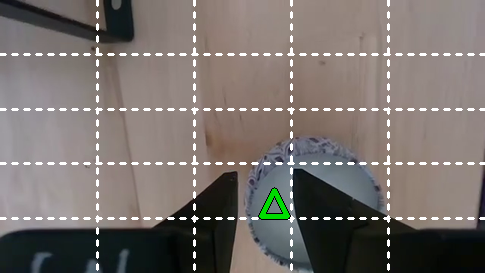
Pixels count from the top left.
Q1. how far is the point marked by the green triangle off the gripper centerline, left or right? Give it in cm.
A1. right by 0.4

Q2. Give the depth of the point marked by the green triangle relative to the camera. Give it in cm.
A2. 11.5

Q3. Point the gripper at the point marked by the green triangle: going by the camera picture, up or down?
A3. down

